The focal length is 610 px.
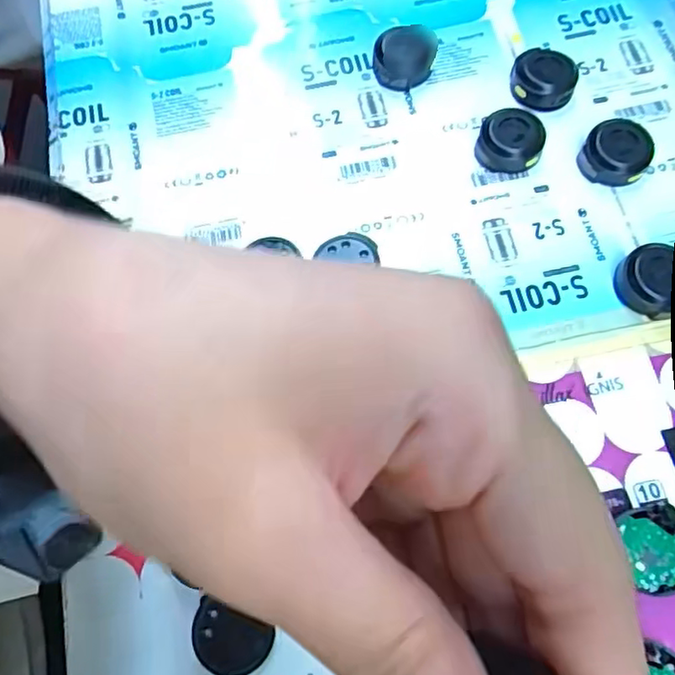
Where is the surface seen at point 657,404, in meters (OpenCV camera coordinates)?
(0.130, 0.027, 0.248)

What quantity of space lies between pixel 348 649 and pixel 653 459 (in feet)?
0.658

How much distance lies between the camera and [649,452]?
0.789ft

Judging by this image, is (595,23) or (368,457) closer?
(368,457)

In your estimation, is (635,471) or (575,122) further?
(575,122)

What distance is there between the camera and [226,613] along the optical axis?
22.6 centimetres

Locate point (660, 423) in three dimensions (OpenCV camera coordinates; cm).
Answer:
(12.9, 3.4, 24.4)

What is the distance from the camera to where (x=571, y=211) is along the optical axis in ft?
0.911

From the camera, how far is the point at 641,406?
0.247 metres

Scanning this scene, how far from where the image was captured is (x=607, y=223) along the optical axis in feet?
0.906

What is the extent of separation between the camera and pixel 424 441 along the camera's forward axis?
0.264 feet

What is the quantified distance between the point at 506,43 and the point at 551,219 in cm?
10.6

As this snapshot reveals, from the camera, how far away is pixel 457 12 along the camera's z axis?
32.4 centimetres

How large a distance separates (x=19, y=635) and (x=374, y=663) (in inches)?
9.20

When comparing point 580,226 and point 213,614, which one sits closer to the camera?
point 213,614

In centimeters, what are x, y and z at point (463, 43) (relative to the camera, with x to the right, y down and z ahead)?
(6.5, -15.2, 31.6)

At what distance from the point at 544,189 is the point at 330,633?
0.248 metres

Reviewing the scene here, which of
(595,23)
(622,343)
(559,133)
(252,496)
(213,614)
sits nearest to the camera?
(252,496)

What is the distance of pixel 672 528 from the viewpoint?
0.725ft

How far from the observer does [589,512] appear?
0.256ft

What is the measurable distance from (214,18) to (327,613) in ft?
1.077

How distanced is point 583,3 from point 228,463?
340 millimetres

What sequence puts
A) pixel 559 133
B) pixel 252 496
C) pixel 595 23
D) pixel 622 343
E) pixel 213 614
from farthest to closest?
pixel 595 23, pixel 559 133, pixel 622 343, pixel 213 614, pixel 252 496
